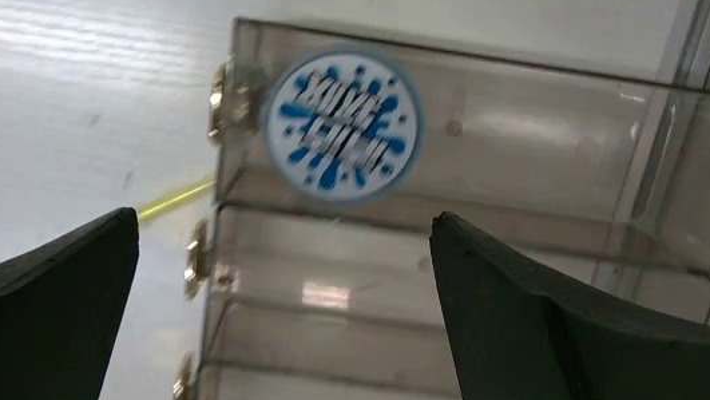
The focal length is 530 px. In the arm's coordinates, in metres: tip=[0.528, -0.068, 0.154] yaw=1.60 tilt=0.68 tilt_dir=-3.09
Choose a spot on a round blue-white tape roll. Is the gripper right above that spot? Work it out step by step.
Round blue-white tape roll: pixel (342, 125)
Spot straight below the gripper: (293, 171)
Error right in the picture ≈ 0.020 m
Error up in the picture ≈ 0.019 m
Picture right, in the arm's axes = (cos(yaw), sin(yaw)) = (cos(1.60), sin(1.60)) = (-0.029, 1.000)
Picture up, in the arm's axes = (-sin(yaw), cos(yaw)) = (-1.000, -0.029)
Move = error right * picture right + error up * picture up = 0.020 * (-0.029, 1.000) + 0.019 * (-1.000, -0.029) = (-0.020, 0.019) m
New position = tip + move = (0.528, -0.068) + (-0.020, 0.019) = (0.508, -0.049) m
Distance to move = sqrt((-0.020)^2 + 0.019^2) = 0.028 m
Lined up (within 0.02 m)? 0.028 >= 0.02, so no
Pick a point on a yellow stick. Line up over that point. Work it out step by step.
Yellow stick: pixel (162, 205)
Spot straight below the gripper: (293, 171)
Error right in the picture ≈ -0.077 m
Error up in the picture ≈ -0.037 m
Picture right, in the arm's axes = (cos(yaw), sin(yaw)) = (cos(1.60), sin(1.60)) = (-0.029, 1.000)
Picture up, in the arm's axes = (-sin(yaw), cos(yaw)) = (-1.000, -0.029)
Move = error right * picture right + error up * picture up = -0.077 * (-0.029, 1.000) + (-0.037) * (-1.000, -0.029) = (0.039, -0.076) m
New position = tip + move = (0.528, -0.068) + (0.039, -0.076) = (0.567, -0.144) m
Distance to move = sqrt(0.039^2 + (-0.076)^2) = 0.085 m
Lined up to begin with (within 0.02 m)? 0.085 >= 0.02, so no
